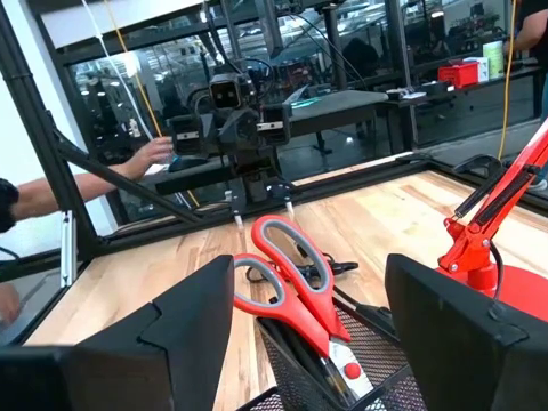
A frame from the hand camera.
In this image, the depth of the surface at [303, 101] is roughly 53.2 in.
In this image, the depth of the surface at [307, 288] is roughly 9.9 in.
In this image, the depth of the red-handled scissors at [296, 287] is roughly 9.9 in.
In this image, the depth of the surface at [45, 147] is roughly 26.9 in.
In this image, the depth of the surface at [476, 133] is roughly 140.0 in.
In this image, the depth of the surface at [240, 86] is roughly 24.0 in.
